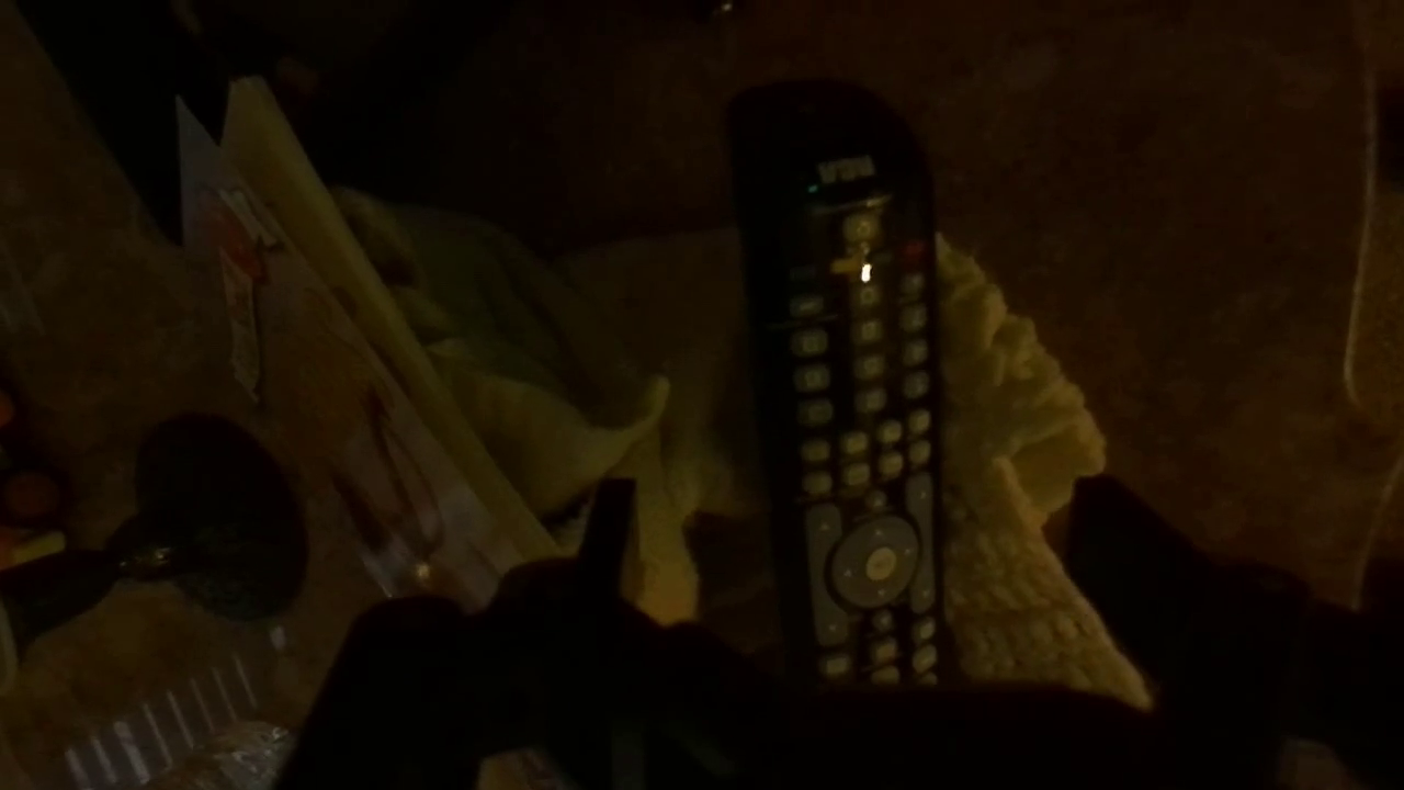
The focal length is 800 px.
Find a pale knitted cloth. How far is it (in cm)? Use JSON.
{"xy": [1031, 583], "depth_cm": 21.7}
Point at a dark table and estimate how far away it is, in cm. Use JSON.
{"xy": [1185, 221], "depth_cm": 19.7}
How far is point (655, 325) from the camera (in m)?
0.22
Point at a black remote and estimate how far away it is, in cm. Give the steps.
Location: (850, 362)
Opposite edges: (755, 394), (940, 375)
Apparent size = √((940 - 755)² + (394 - 375)²) = 186 px
Physical size ≈ 4.6 cm
Distance from the camera = focal length · physical size / apparent size = 800 · 4.6 / 186 = 19.8 cm
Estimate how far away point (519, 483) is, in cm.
18.7
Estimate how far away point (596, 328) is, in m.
0.22
